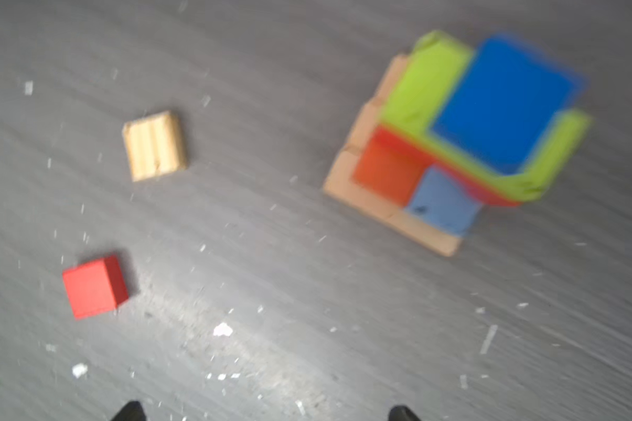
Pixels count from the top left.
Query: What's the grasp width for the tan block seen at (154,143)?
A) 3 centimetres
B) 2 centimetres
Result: A
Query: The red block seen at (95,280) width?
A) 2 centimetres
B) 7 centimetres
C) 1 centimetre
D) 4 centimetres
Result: D
